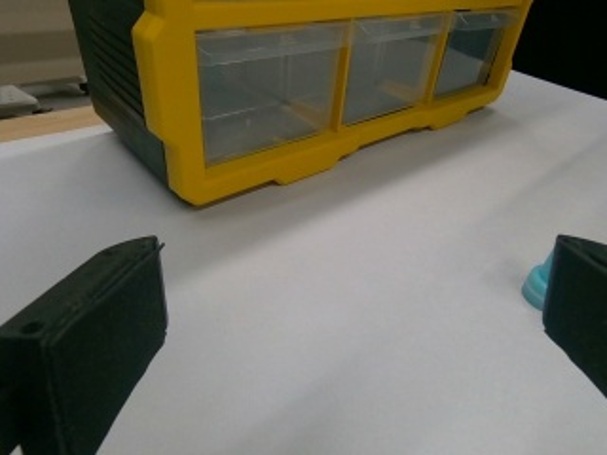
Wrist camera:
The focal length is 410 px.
point (433,31) camera range	32.7 cm.
point (215,273) camera range	22.7 cm.
point (579,205) camera range	31.2 cm.
point (14,349) camera range	5.6 cm.
point (312,340) camera range	19.6 cm.
